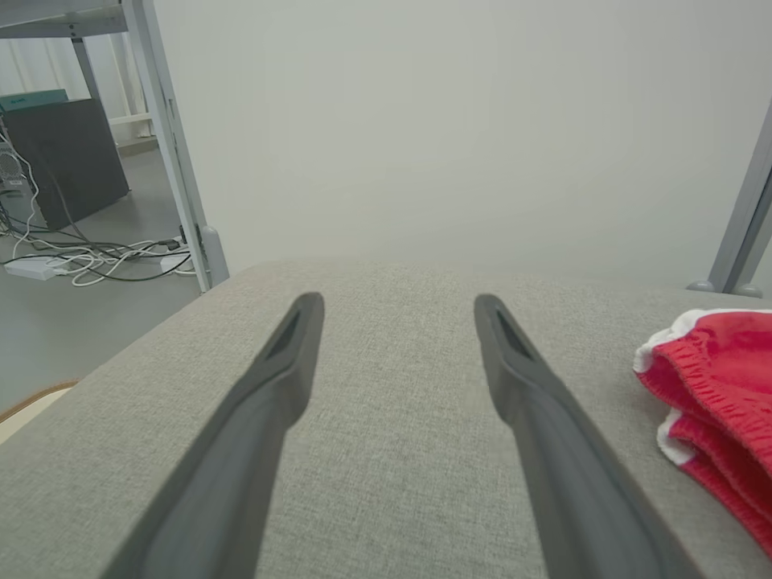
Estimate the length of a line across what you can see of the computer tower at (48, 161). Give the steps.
Physical span ≈ 44.4 cm
Endpoints: (31, 108), (68, 223)
Span in pixels = √((68 − 31)² + (223 − 108)²) = 121 px
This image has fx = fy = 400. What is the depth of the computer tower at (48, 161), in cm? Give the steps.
Depth = focal length × physical span / span in pixels = 400 × 44.4 / 121 = 146.8 cm
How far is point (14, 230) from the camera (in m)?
1.49
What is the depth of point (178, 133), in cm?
81.3
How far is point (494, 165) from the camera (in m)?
0.65
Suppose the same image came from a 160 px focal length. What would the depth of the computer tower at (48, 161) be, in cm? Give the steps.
Depth = focal length × physical span / span in pixels = 160 × 44.4 / 121 = 58.7 cm
